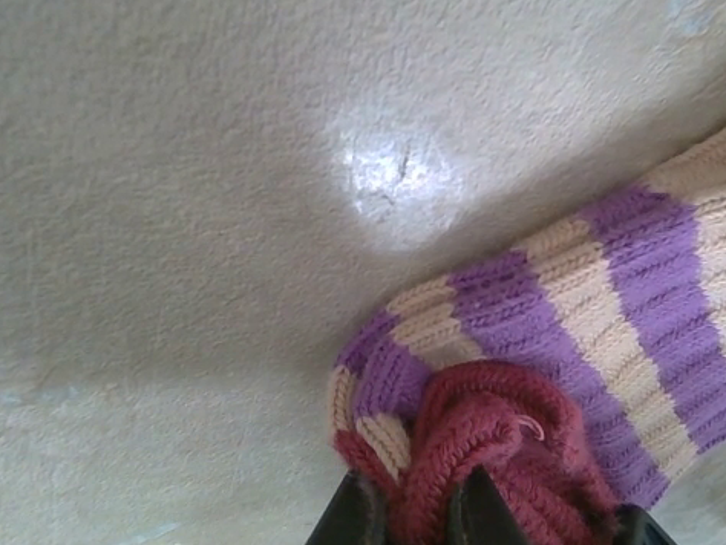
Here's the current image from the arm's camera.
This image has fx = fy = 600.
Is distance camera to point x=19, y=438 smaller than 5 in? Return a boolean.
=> true
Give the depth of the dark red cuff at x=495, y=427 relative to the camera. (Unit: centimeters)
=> 8.2 cm
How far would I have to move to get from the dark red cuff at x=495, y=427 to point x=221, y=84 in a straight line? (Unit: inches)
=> 2.2 in
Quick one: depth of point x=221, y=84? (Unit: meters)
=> 0.062 m
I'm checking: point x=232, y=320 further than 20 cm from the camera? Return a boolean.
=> false
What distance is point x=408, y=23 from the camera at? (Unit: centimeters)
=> 6.3 cm
